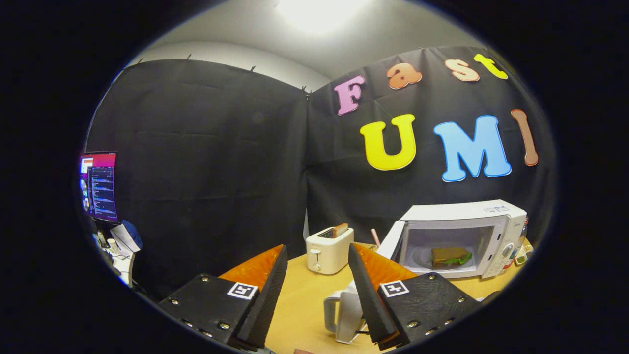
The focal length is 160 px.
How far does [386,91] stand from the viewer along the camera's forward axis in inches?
29.69

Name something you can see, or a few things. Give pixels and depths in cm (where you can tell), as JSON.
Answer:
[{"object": "microwave", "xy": [496, 216]}, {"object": "open door", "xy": [389, 241], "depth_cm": 25.7}, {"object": "sandwich", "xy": [449, 257]}]

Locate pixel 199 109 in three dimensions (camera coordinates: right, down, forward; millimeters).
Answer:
(-658, -451, 676)

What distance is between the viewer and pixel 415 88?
61.5 cm

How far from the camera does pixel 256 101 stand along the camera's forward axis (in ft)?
3.056

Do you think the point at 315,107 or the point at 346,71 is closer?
the point at 315,107

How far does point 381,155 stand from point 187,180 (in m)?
0.985

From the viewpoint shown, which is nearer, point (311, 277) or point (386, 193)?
point (311, 277)

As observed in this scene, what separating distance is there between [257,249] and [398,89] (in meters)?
1.310

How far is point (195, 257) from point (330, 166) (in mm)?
1003

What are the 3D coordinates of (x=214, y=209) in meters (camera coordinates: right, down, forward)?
(-0.510, 0.184, 0.703)

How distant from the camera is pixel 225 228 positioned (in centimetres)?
71.9

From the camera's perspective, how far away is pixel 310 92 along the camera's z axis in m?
1.345

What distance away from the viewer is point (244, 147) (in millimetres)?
857

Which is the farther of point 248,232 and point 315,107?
point 315,107

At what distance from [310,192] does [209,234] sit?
2.308 feet

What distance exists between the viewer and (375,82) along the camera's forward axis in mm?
813

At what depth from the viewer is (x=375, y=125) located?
79.7cm
